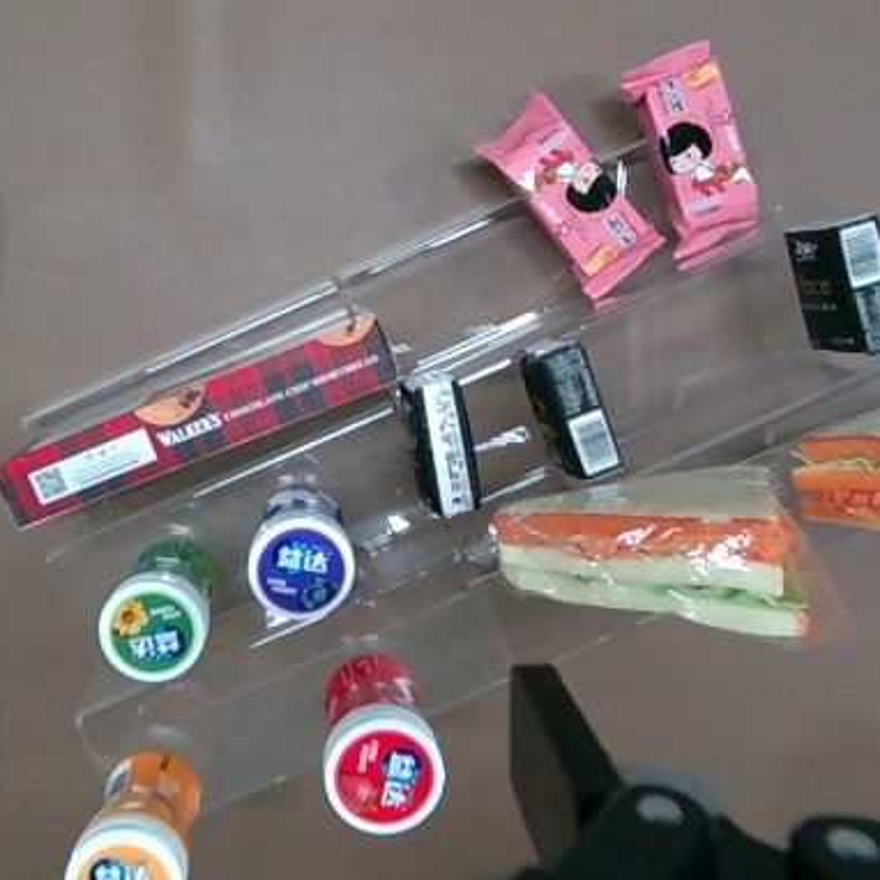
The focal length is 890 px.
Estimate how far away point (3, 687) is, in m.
0.632
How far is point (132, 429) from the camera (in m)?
0.506
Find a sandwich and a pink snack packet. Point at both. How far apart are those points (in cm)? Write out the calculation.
Sandwich: at (696, 547), depth ≈ 39.2 cm
Pink snack packet: at (542, 155), depth ≈ 53.9 cm
Offset across the image ≈ 21.1 cm
Depth offset = 53.9 - 39.2 = 14.7 cm
Straight-line distance = √(offset across the image² + depth offset²) = √(21.1² + 14.7²) = 25.7 cm
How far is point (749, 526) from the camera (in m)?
0.380
